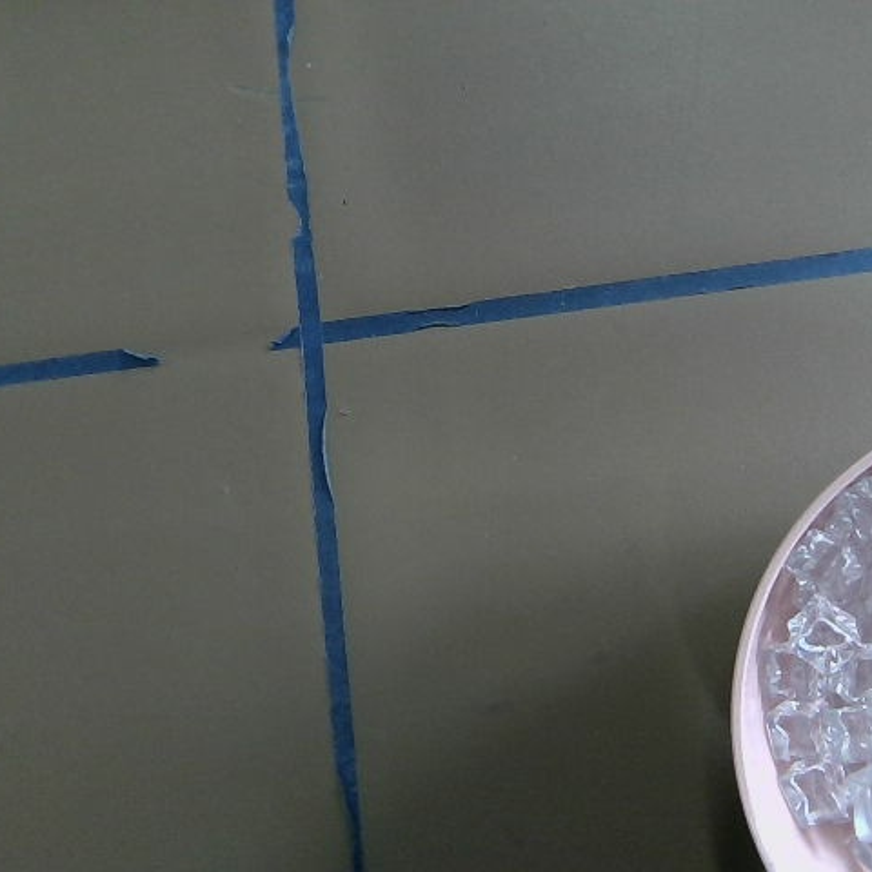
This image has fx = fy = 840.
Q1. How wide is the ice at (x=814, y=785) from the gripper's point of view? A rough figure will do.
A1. 2 cm

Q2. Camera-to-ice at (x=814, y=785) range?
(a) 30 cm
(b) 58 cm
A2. a

